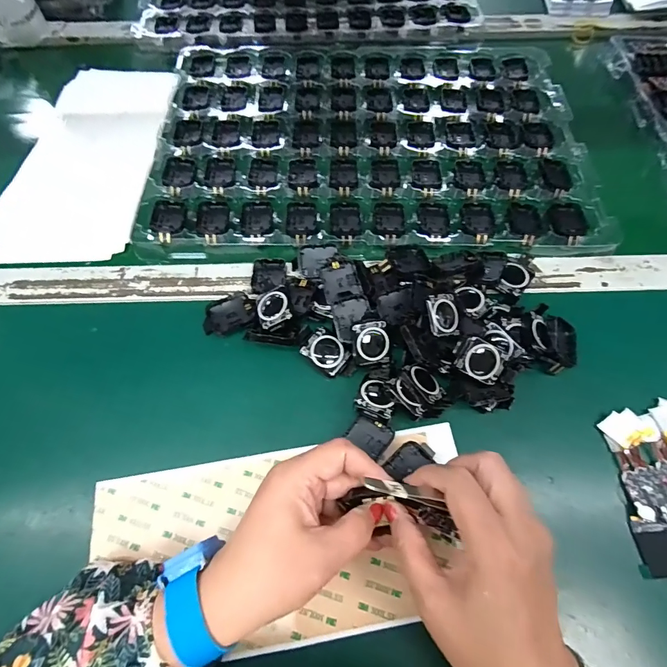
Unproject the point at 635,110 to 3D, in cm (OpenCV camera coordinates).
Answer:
(38.4, -28.4, 49.0)

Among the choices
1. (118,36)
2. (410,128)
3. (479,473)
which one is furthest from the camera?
(118,36)

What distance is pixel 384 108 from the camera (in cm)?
47.7

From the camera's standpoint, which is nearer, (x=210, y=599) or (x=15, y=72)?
(x=210, y=599)

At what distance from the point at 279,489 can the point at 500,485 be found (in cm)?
12.3

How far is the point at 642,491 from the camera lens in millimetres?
296

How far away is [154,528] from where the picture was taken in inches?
11.29

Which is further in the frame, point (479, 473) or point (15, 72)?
point (15, 72)

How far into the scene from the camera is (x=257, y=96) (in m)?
0.481

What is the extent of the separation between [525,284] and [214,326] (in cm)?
29.4

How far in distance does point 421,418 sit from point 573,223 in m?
0.272

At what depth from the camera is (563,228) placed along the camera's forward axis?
0.400 meters

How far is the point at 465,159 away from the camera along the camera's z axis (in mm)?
442

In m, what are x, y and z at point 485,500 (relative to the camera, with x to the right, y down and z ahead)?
(0.082, 0.089, 0.211)

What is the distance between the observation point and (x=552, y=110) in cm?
47.4

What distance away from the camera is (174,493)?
29.8cm

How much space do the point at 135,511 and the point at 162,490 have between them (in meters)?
0.022

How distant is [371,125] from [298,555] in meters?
0.454

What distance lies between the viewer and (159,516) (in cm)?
29.0

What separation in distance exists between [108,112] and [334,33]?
334mm

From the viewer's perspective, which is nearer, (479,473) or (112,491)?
(479,473)

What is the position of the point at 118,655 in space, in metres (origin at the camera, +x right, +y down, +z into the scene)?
(-0.106, 0.158, 0.192)

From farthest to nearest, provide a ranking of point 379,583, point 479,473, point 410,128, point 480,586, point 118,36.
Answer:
point 118,36
point 410,128
point 379,583
point 479,473
point 480,586
